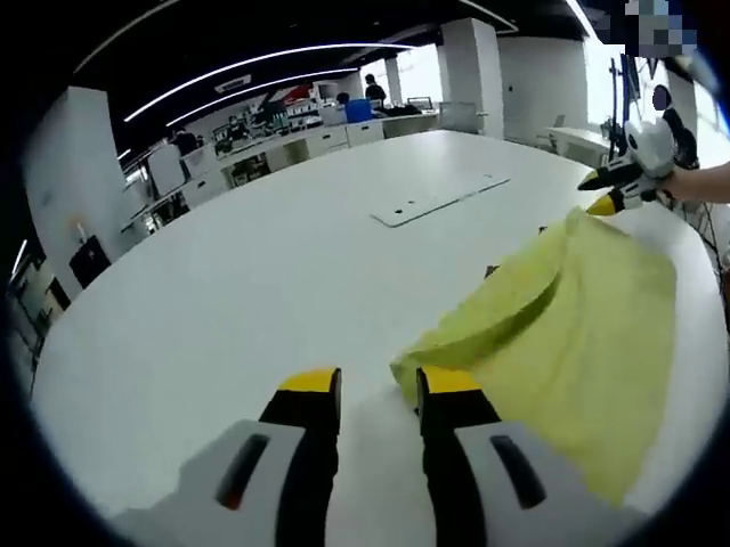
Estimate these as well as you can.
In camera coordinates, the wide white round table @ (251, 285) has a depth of 25.2 cm.
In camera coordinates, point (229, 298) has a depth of 23.9 cm.
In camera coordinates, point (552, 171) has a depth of 44.6 cm.
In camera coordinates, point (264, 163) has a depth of 402.2 cm.
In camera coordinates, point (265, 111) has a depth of 434.6 cm.
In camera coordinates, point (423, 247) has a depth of 26.2 cm.
